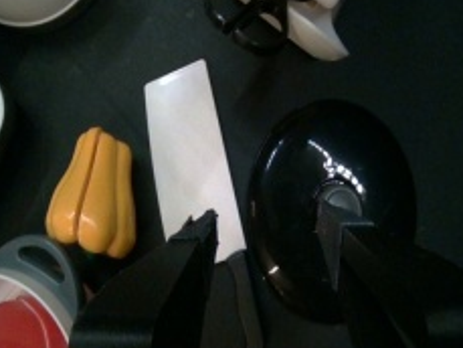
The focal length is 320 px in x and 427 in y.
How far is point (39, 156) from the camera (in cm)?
22.2
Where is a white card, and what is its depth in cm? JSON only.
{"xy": [195, 138], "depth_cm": 21.8}
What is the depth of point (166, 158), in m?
0.217
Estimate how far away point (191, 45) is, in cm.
22.1
